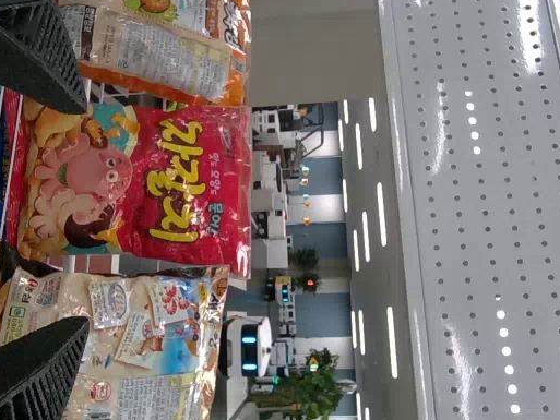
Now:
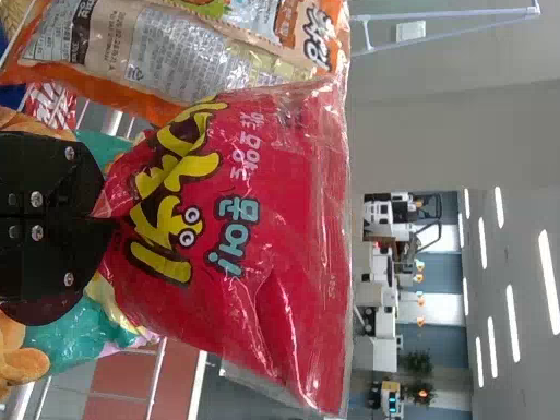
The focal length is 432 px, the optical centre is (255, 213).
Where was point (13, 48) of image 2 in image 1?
hidden
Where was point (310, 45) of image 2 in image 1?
[228, 33]
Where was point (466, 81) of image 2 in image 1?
[339, 5]
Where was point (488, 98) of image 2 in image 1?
[357, 21]
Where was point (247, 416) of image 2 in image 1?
hidden
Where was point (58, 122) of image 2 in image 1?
hidden
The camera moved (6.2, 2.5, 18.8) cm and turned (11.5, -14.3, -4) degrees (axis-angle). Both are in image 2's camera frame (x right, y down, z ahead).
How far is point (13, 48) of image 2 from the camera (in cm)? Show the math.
Match in image 1: hidden, so can't triangulate
Depth by eye ≈ 26.8 cm
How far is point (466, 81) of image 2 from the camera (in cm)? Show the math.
Match in image 1: (339, 5)
Lens distortion: small
With the camera's turn undone = (339, 5) rotated by (-11.5, 14.3, 4) degrees = (460, 101)
Disparity in y = 101 − 81 = 20 px
Pixels from centre = 101 − 213 = -112 px
Depth = (focal length × move down − pixels from centre × move ahead) / disparity = (432 × 2.5 − (-112) × 18.8) / 20 = (1080 − (-2105.6)) / 20 = 3185.6 / 20 = 159.3 cm
